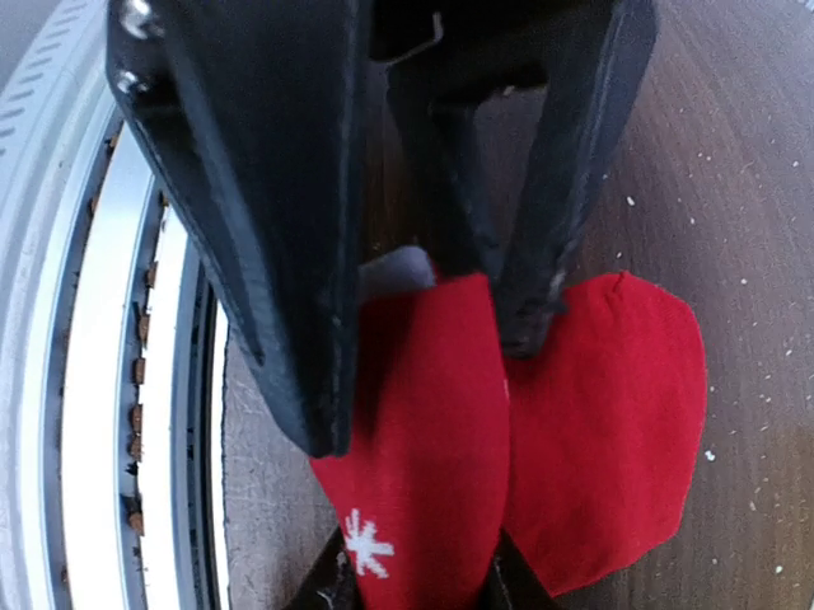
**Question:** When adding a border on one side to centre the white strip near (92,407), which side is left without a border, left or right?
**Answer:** Right

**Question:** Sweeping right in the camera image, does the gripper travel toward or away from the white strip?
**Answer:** Away from

